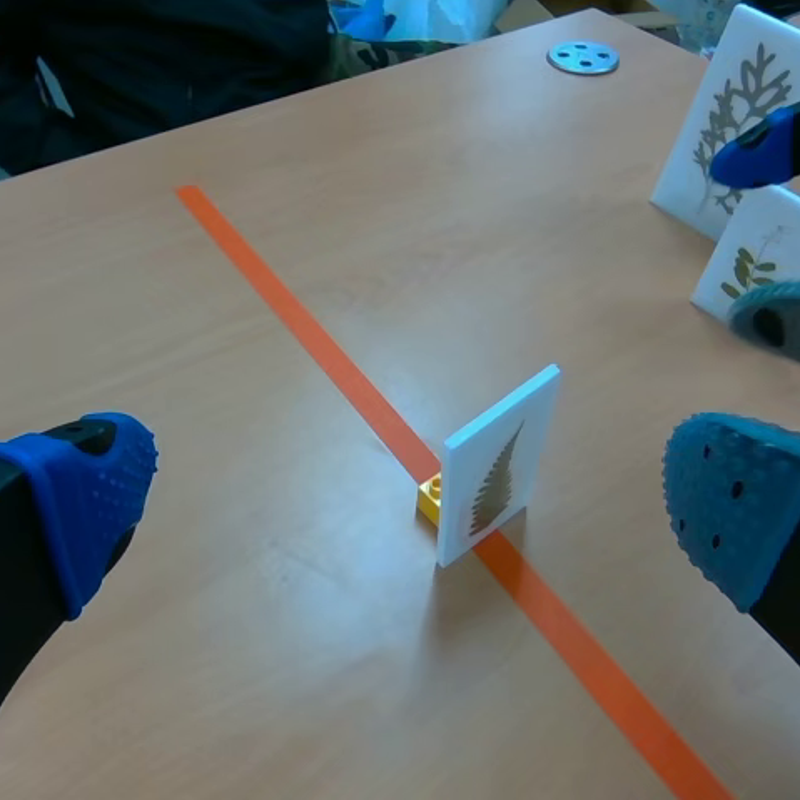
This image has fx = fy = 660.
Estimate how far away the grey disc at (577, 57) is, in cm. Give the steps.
True span: about 7.1 cm
Edge pixels: (548, 57), (618, 57)
Span in pixels = 618 - 548 = 70 px
Depth = focal length * true span / span in pixels = 660 * 7.1 / 70 = 66.9 cm
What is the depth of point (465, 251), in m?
0.481
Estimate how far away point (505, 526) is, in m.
0.350
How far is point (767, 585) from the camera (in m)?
0.090
